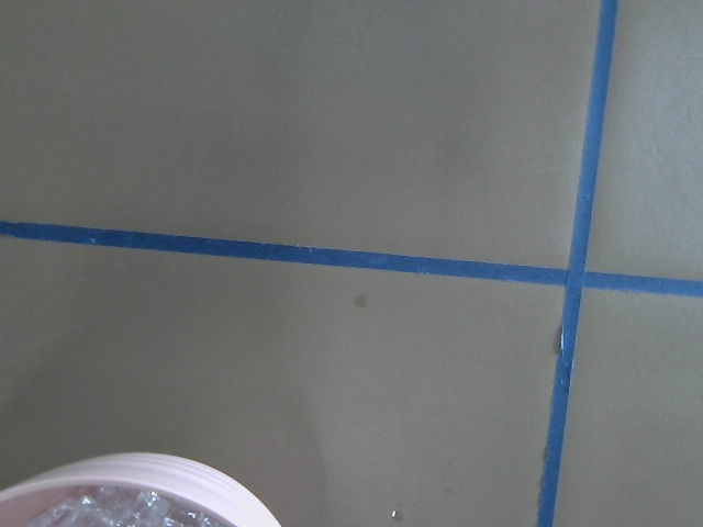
Operator: Depth estimate for point (682, 403), please. Report lengths in cm.
Robot: ~32.1 cm
Operator: Depth estimate for point (191, 411), please. Report lengths in cm.
Robot: ~30.9 cm
Operator: Depth estimate for point (159, 489), please. Report lengths in cm.
Robot: ~21.2 cm
Operator: Depth estimate for point (561, 509), please. Report lengths in cm.
Robot: ~32.2 cm
Operator: Depth estimate for point (400, 156), please. Report lengths in cm.
Robot: ~30.4 cm
Operator: Depth estimate for point (270, 90), please. Report lengths in cm.
Robot: ~30.0 cm
Operator: Is point (316, 199) nearer than 20 cm to the camera or not?
Robot: no
Operator: Point (316, 199) is how far from point (682, 403)? Report lengths in cm.
Robot: ~26.4 cm
